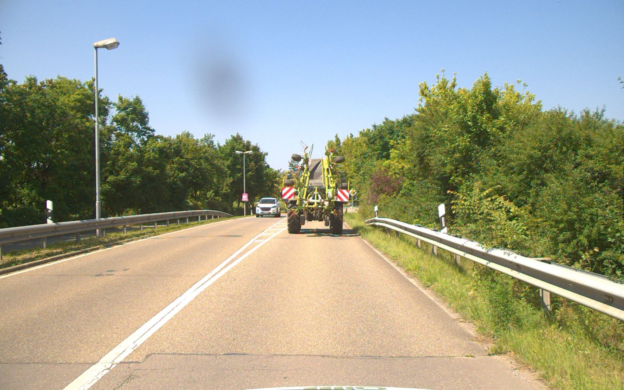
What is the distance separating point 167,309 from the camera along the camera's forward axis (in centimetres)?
669

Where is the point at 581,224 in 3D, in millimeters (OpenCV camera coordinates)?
(4388, 507, 8693)

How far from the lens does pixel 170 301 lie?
282 inches

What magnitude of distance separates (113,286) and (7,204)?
19756 mm

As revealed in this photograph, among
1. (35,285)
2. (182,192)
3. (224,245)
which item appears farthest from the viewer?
(182,192)

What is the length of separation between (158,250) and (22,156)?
1474 cm

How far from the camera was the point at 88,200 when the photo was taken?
89.7ft

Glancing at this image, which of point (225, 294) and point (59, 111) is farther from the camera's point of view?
point (59, 111)

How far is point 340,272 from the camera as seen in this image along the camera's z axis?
1029 cm

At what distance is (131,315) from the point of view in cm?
632

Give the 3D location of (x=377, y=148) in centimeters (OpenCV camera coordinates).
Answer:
(550, -378, 4777)

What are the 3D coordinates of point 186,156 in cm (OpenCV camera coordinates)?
(-1256, -322, 5039)

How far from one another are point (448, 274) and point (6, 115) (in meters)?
19.2

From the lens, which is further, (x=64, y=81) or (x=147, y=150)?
(x=147, y=150)

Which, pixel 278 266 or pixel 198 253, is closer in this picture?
pixel 278 266

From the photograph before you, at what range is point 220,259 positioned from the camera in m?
12.2

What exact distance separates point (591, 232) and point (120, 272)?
328 inches

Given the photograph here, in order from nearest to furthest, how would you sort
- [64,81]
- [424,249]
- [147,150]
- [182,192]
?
[424,249] → [64,81] → [147,150] → [182,192]

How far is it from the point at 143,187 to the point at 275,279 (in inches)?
1326

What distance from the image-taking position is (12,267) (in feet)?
33.2

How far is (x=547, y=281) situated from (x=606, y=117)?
655 cm

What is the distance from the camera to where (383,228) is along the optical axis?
20.5m

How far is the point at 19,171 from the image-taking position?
21.7 meters
